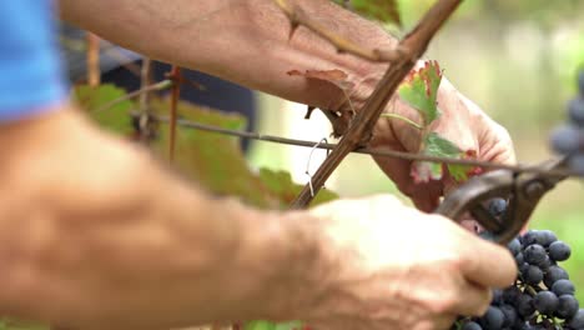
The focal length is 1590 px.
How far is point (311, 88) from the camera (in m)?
1.416
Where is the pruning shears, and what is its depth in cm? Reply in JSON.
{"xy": [504, 189], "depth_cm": 114.2}
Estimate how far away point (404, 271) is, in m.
1.111
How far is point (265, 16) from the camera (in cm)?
144.2
